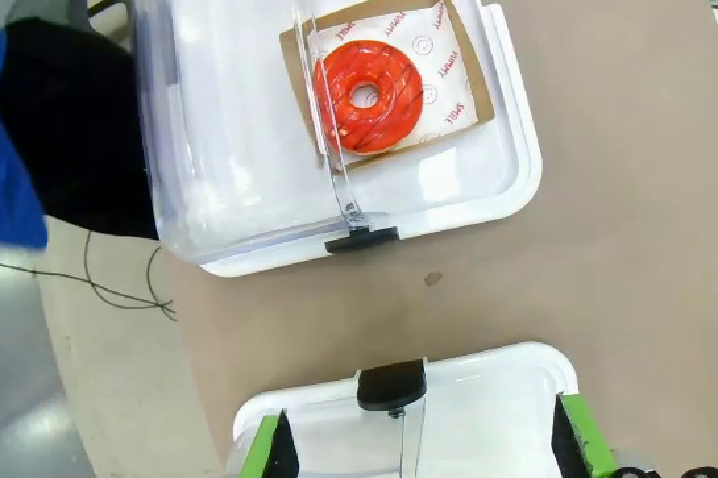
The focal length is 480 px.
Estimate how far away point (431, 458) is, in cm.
41.3
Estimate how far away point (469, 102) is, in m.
0.38
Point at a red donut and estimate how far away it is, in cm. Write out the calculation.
Location: (362, 62)
Endpoints: (320, 108), (421, 83)
Size in the image = √((421 − 320)² + (108 − 83)²) = 104 px
Actual size ≈ 8.1 cm
Depth = focal length × actual size / size in the image = 480 × 8.1 / 104 = 37.4 cm
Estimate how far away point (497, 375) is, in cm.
39.6
